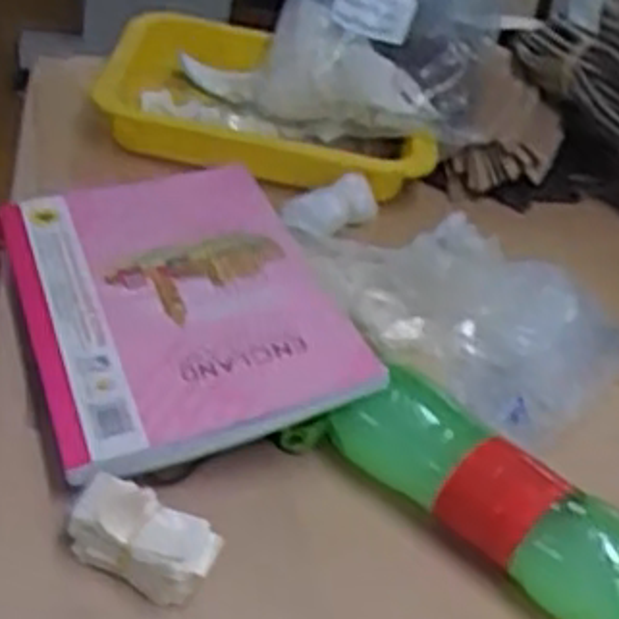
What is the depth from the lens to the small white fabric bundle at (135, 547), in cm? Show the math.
Edge pixels: (74, 501), (206, 576)
True size across the view: about 7.3 cm
Size in the image = sqrt((206 - 74)^2 + (576 - 501)^2) = 152 px
Focal length: about 1140 px
Distance from the camera = focal length * true size / size in the image = 1140 * 7.3 / 152 = 54.8 cm
